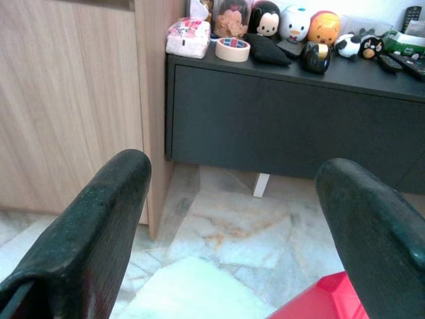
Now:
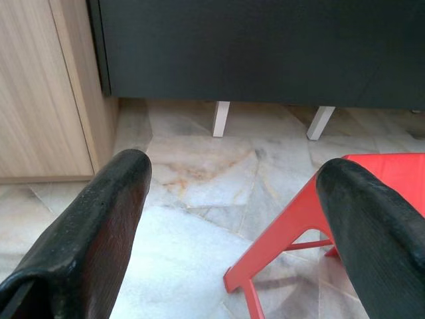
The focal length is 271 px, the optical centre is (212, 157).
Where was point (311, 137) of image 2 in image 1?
hidden
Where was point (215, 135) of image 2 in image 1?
[255, 195]
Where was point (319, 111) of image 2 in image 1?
hidden
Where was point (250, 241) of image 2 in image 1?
[272, 306]
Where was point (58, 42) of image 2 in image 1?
[142, 135]
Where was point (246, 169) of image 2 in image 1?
[279, 233]
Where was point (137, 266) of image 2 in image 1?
[170, 309]
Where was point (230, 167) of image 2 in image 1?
[264, 229]
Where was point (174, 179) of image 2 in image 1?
[212, 233]
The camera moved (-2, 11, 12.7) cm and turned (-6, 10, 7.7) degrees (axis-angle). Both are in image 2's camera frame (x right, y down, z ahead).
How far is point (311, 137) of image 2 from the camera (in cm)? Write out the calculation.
Same point in image 1: hidden, so can't triangulate
Depth ≈ 110.5 cm
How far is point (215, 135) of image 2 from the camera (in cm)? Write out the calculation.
Same point in image 1: (255, 195)
Lens distortion: small
Without the rotation = (255, 195) rotated by (6, -10, -7.7) degrees = (210, 163)
Parallax in y = 163 - 135 = 28 px
Pixels from centre = 163 - 157 = 6 px
Depth = (focal length × move down - pixels from centre × move ahead) / parallax = (271 × 11 - 6 × 12.7) / 28 = (2981 - 76.2) / 28 = 2904.8 / 28 = 103.7 cm
